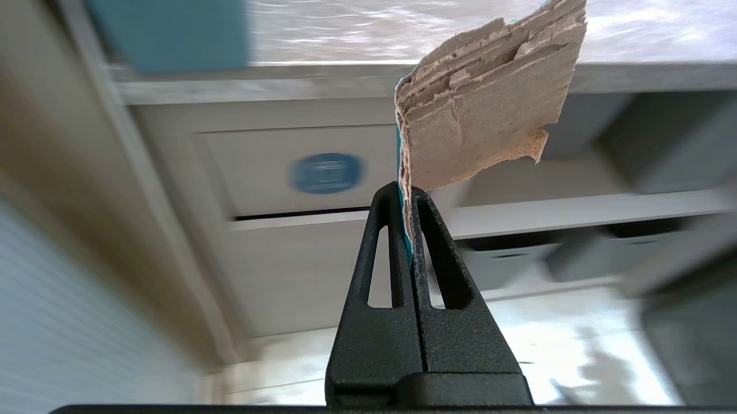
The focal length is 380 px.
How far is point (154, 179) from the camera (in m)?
0.37
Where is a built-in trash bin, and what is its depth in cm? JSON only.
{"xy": [600, 250], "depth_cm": 97.8}
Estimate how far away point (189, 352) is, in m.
0.75
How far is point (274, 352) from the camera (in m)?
1.00
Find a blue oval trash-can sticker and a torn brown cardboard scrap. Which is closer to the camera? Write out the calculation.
Blue oval trash-can sticker: pixel (326, 173), depth ≈ 51.4 cm
Torn brown cardboard scrap: pixel (477, 114), depth ≈ 11.1 cm
Depths: 11.1 < 51.4
Closer: torn brown cardboard scrap
